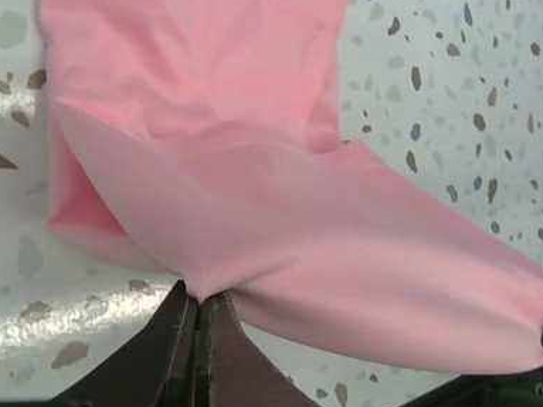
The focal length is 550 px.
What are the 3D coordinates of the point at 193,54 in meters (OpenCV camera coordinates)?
(-0.046, -0.088, 0.324)

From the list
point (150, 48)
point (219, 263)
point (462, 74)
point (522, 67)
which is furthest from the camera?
point (522, 67)

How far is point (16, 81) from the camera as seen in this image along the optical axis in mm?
273

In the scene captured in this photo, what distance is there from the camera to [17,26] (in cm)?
27.4

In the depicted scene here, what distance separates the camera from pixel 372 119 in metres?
0.440

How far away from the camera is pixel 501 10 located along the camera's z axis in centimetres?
55.8

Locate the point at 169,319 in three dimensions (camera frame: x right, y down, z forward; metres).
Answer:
(-0.021, 0.024, 0.111)

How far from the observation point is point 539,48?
60.3 cm

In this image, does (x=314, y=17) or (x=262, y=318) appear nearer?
(x=262, y=318)

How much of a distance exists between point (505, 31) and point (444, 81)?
0.394 ft

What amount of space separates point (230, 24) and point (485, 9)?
1.022 feet

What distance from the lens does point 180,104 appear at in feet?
1.020

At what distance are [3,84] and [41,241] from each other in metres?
0.083

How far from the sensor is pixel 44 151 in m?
0.282

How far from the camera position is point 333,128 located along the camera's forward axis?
40.0 cm

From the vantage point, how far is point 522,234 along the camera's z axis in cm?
58.0

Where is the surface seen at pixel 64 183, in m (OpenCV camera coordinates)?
(-0.105, -0.010, 0.274)

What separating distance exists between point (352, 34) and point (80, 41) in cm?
22.1

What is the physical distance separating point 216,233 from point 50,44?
18.8 cm

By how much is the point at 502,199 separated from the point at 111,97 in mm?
415

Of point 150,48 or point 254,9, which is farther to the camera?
point 254,9

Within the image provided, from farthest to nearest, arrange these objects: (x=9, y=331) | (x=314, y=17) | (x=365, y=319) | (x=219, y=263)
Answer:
(x=314, y=17) → (x=9, y=331) → (x=365, y=319) → (x=219, y=263)

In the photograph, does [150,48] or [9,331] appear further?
[150,48]
